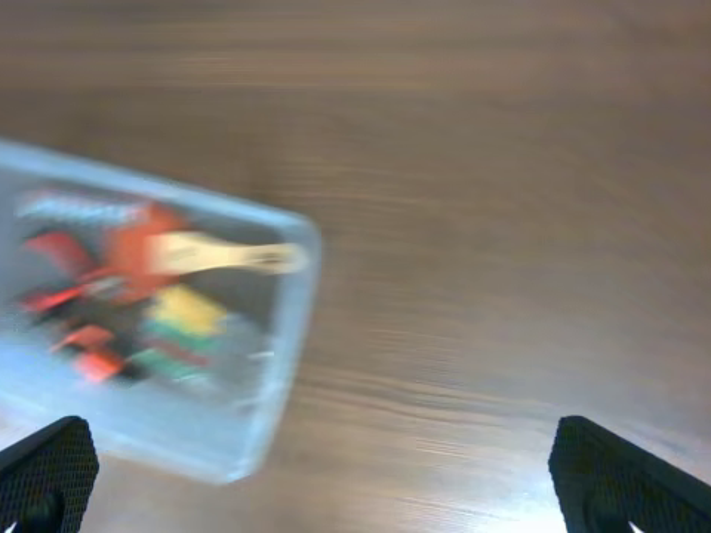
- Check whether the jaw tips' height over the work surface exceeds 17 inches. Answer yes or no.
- no
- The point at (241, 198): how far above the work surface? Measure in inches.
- Its height is 0.0 inches.
